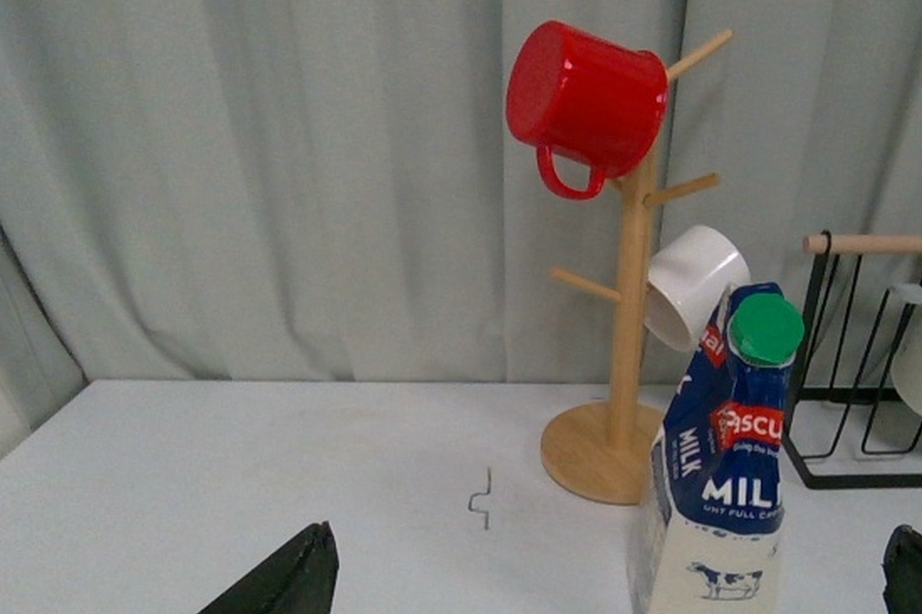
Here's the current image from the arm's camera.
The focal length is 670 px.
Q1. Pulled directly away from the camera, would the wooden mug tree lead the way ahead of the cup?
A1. yes

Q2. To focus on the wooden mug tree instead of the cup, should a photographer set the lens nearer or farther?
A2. farther

